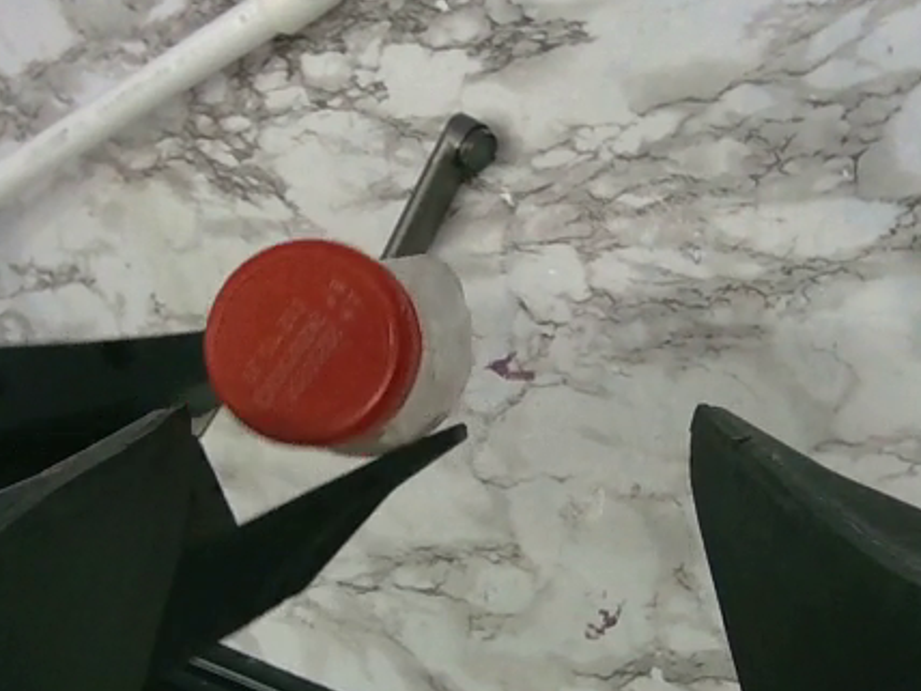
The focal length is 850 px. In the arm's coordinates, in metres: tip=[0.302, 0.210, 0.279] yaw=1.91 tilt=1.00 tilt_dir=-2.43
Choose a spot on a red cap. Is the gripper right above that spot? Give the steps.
Red cap: at (315, 341)
Where the gripper would land: (756, 373)
Gap right in the picture ≈ -0.021 m
Gap up in the picture ≈ 0.016 m
Picture right, in the arm's axes = (cos(yaw), sin(yaw)) = (cos(1.91), sin(1.91)) = (-0.333, 0.943)
Picture up, in the arm's axes = (-sin(yaw), cos(yaw)) = (-0.943, -0.333)
Move = gap right * picture right + gap up * picture up = -0.021 * (-0.333, 0.943) + 0.016 * (-0.943, -0.333) = (-0.008, -0.025) m
New position = tip + move = (0.302, 0.210) + (-0.008, -0.025) = (0.294, 0.185) m
Length of the move = sqrt((-0.008)^2 + (-0.025)^2) = 0.026 m
Lined up (within 0.02 m)? 0.026 >= 0.02, so no
